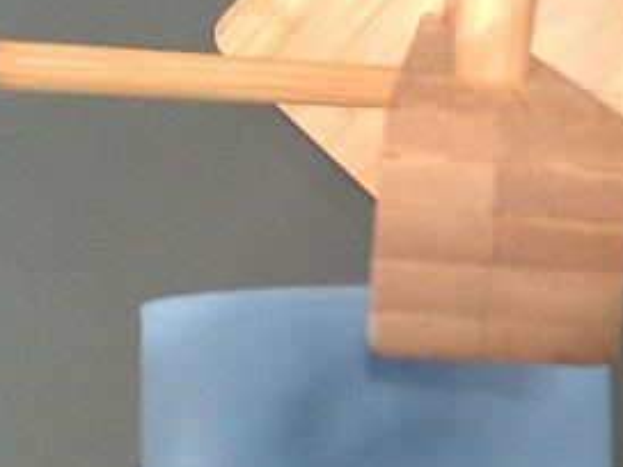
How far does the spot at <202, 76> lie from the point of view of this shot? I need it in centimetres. Its depth is about 18.8 centimetres.
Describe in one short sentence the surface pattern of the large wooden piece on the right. It has a patchwork of brown rectangular sections with visible seams.
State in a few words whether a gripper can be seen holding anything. No gripper clearly visible
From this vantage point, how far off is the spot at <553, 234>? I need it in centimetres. Its depth is about 8.4 centimetres.
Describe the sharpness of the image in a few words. Slightly blurry and soft
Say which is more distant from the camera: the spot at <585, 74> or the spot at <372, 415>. It would be the spot at <585, 74>.
